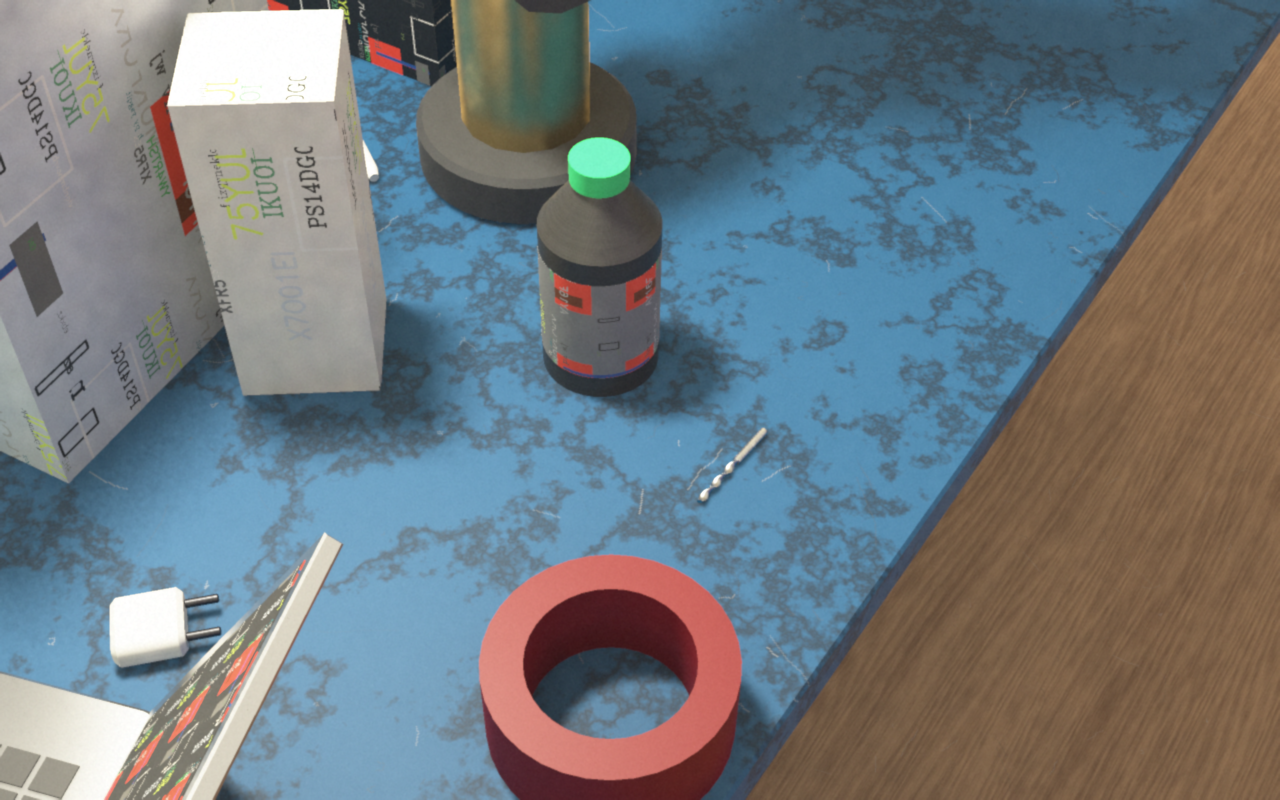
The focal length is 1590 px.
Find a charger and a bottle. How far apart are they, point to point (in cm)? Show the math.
Charger: pixel (154, 626), depth ≈ 73.5 cm
Bottle: pixel (600, 275), depth ≈ 78.7 cm
Gap in the image plane ≈ 26.4 cm
Depth gap = 78.7 - 73.5 = 5.2 cm
Distance = sqrt(gap in the image plane^2 + depth gap^2) = sqrt(26.4^2 + 5.2^2) = 26.9 cm
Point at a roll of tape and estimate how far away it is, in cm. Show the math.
Position in the image: (610, 619)
Edge pixels: (480, 677), (740, 677)
Span in pixels = 740 - 480 = 260 px
Real span ≈ 11.2 cm
Depth = focal length * real span / span in pixels = 1590 * 11.2 / 260 = 68.5 cm
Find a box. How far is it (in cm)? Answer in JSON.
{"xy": [282, 197], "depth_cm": 75.0}
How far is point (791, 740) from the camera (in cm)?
146.2
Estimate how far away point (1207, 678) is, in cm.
151.2
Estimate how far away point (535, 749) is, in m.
0.66
